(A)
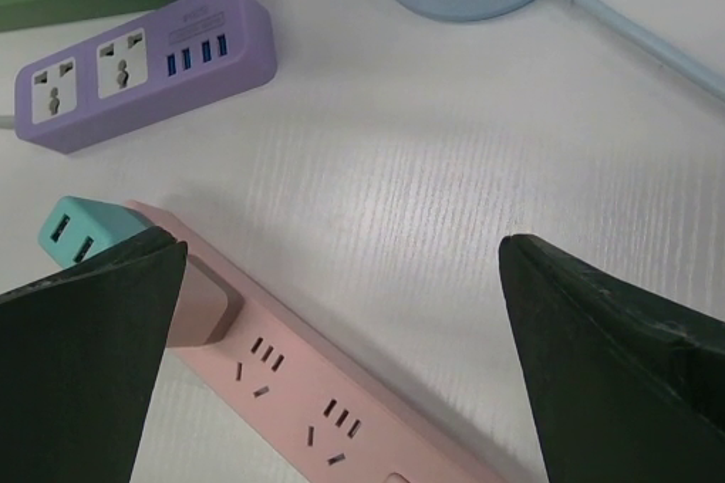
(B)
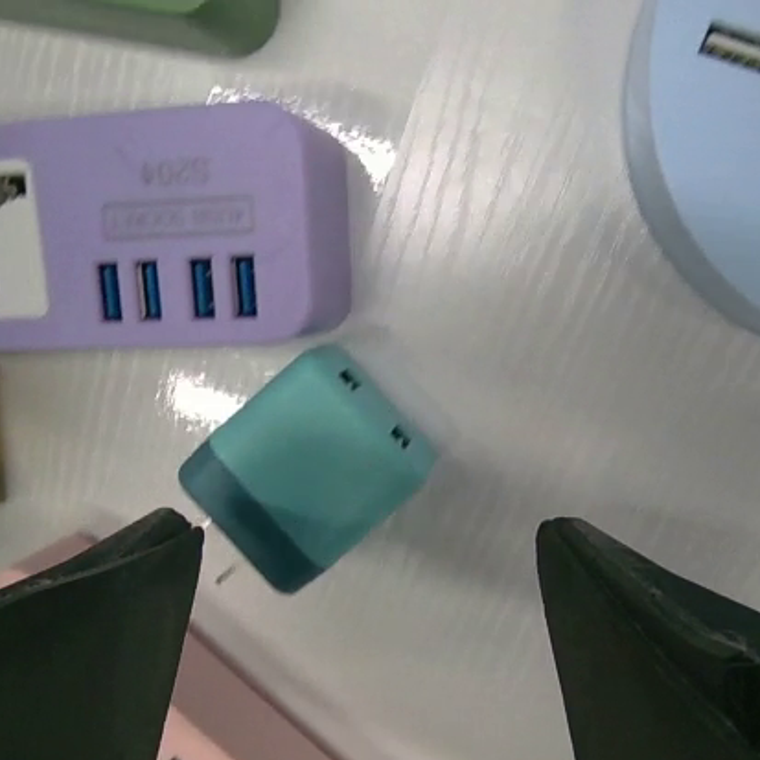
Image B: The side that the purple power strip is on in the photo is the left.
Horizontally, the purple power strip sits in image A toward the left.
